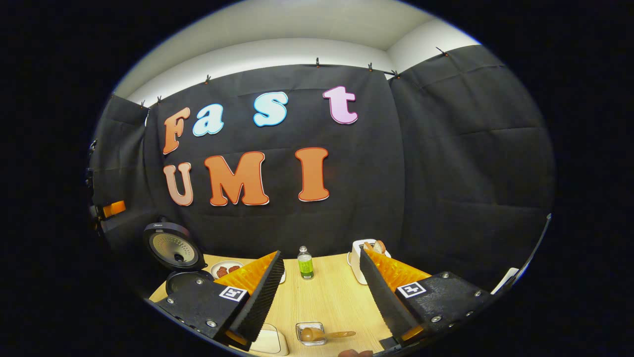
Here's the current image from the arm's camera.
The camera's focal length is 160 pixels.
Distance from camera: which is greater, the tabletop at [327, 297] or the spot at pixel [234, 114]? The spot at pixel [234, 114]
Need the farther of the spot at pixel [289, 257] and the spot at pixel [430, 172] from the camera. The spot at pixel [289, 257]
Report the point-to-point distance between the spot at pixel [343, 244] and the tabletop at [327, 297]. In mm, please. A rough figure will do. 406 mm
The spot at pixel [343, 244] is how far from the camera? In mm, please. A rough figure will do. 817 mm
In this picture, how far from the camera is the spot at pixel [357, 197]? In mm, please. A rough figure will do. 799 mm
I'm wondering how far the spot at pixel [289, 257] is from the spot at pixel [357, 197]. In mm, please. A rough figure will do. 533 mm
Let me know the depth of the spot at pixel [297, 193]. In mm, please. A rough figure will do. 761 mm
